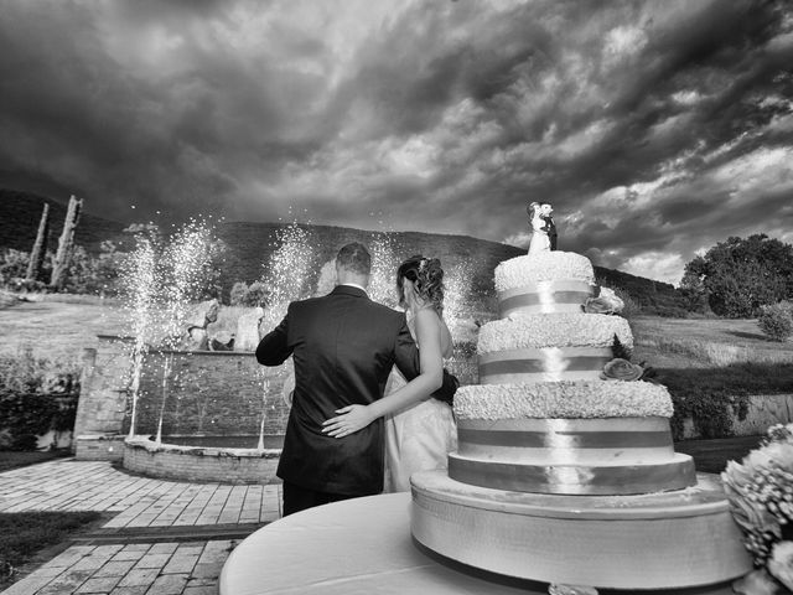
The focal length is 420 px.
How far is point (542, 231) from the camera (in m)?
1.959
